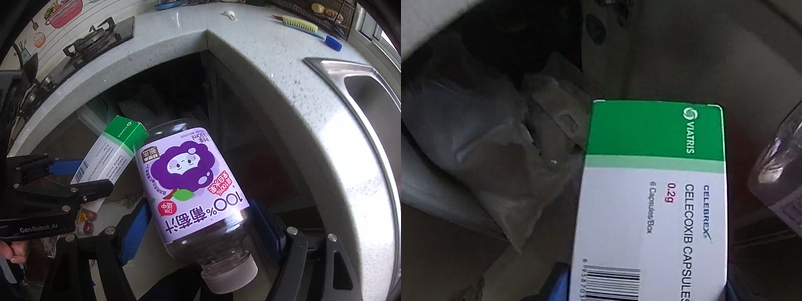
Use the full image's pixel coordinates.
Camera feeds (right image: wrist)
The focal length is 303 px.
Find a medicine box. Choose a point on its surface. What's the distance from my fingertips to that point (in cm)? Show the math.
Where the fingertips would meet: pixel (642, 267), depth ≈ 13.1 cm
Medicine box: pixel (651, 252), depth ≈ 9.8 cm
Ahead = object depth − fingertip depth = 9.8 − 13.1 = -3.3 cm
Right of the fingertips ≈ 0.3 cm
Down from the fingertips ≈ -1.3 cm
Total distance = √(ahead² + right² + down²) = √((-3.3)² + 0.3² + (-1.3)²) = 3.6 cm
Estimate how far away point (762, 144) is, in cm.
35.9
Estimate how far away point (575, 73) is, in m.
0.566
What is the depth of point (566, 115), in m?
0.631
